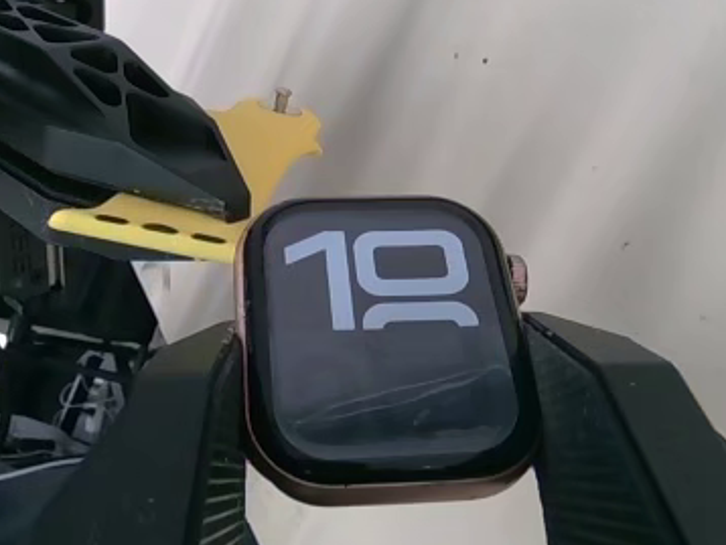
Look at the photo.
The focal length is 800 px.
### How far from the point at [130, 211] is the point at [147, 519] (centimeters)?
6.6 cm

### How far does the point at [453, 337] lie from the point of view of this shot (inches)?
3.7 in

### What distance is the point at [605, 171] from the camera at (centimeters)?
17.5 cm

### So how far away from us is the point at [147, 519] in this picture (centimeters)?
6.0 cm

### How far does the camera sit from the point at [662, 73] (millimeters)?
170 mm

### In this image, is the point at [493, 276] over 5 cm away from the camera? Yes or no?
yes

